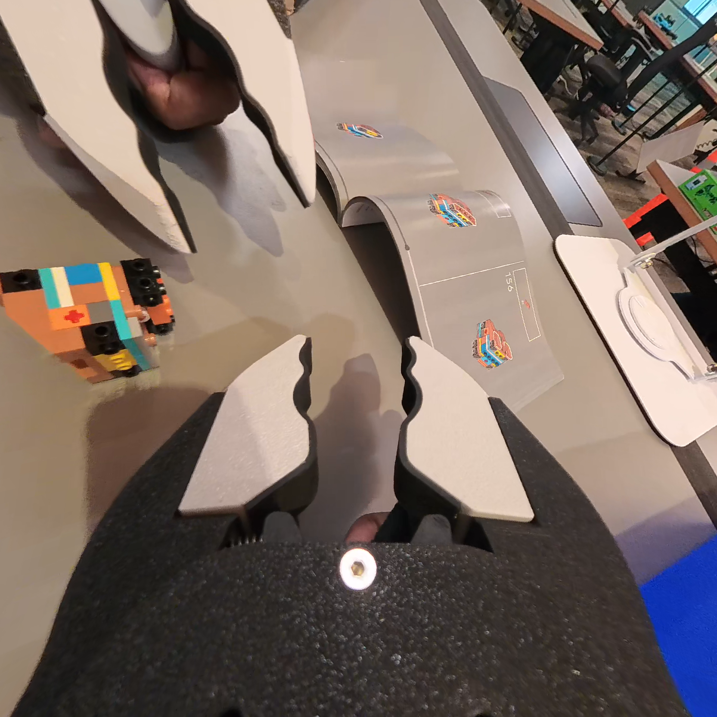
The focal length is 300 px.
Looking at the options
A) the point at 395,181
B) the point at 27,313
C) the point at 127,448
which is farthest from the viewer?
the point at 395,181

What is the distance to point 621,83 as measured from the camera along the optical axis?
263.6 centimetres

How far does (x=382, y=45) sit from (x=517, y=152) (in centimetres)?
19.8

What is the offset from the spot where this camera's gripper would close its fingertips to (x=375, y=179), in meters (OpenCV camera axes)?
(0.012, -0.120, 0.071)

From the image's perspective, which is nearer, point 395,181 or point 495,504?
point 495,504

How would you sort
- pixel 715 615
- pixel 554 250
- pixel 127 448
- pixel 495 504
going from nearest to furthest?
pixel 495 504 → pixel 127 448 → pixel 715 615 → pixel 554 250

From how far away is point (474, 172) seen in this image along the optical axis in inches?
12.19

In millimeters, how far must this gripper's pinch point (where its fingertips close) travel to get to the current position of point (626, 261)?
399

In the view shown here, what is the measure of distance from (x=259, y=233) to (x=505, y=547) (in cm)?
18.9

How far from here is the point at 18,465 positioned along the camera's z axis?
10.7cm

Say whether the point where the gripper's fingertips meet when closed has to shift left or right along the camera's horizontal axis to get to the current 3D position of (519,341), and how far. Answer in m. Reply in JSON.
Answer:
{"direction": "right", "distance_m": 0.119}

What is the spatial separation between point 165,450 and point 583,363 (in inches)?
12.00

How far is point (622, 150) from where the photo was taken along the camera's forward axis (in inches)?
140.13

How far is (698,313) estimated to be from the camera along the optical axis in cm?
130.4

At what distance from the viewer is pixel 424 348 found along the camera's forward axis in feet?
0.384

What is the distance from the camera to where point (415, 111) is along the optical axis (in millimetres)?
311

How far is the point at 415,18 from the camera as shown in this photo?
0.404 m

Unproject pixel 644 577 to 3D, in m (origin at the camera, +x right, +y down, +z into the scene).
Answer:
(0.186, 0.143, 0.196)

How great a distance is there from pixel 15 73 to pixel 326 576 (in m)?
0.169

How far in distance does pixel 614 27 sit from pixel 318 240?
501.4cm

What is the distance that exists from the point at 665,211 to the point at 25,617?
1.903m

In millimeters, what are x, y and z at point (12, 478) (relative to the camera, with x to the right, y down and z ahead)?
(-121, 42, 105)

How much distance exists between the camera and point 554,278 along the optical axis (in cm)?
29.1

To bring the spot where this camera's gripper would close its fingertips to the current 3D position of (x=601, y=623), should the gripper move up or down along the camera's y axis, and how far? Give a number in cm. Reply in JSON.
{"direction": "down", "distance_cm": 5.0}

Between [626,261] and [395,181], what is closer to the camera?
[395,181]

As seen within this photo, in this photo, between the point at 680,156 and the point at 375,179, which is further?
the point at 680,156

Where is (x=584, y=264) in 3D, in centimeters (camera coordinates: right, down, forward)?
(23.9, -10.0, 31.8)
